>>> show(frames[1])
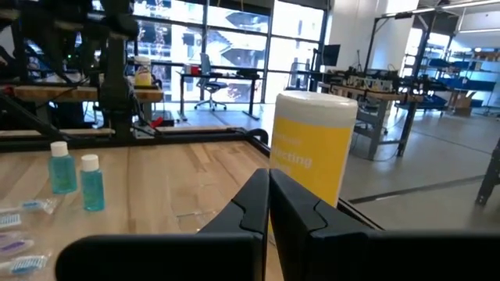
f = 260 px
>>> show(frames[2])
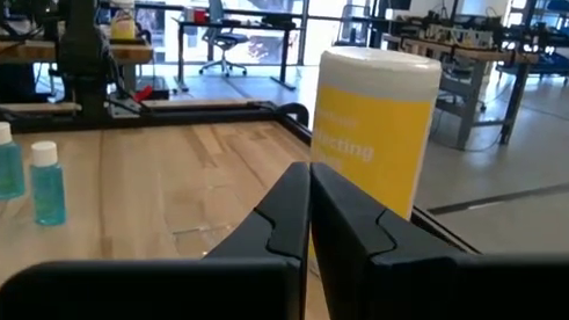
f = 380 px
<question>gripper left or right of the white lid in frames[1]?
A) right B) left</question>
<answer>A) right</answer>
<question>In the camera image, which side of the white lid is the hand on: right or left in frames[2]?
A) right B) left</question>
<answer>A) right</answer>
